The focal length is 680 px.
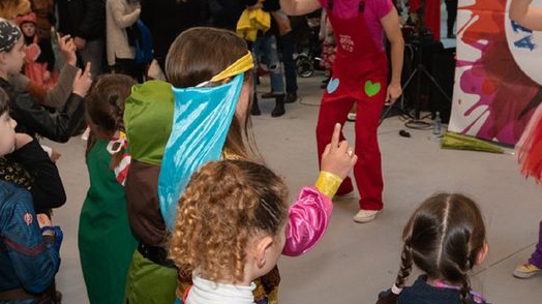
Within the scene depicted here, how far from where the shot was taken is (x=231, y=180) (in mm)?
1272

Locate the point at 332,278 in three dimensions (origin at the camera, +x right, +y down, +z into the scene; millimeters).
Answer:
(331, 672, 3575)

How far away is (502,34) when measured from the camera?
18.7 ft

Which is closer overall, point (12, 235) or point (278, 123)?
point (12, 235)

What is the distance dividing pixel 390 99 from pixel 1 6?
489cm

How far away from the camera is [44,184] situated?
2381mm

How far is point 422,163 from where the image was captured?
217 inches

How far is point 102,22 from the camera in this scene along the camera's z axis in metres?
7.25

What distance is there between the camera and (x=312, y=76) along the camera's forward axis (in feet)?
32.9

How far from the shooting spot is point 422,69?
6.96 metres

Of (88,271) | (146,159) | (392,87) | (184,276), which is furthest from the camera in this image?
(392,87)

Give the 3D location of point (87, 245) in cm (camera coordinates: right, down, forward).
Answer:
(-67, 36, 266)

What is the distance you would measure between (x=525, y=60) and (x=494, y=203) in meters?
1.59

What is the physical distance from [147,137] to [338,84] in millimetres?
2431

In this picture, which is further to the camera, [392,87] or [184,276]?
[392,87]

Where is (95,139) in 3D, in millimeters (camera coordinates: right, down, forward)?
(-639, -40, 2714)

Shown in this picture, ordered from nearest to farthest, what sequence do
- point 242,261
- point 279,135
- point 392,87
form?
point 242,261 → point 392,87 → point 279,135

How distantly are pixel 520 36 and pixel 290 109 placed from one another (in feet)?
9.73

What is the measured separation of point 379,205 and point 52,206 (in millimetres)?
2457

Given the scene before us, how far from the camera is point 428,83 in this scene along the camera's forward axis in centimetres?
730

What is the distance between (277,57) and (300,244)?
641cm

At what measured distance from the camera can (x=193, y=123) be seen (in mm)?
1885

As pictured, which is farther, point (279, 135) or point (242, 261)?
point (279, 135)
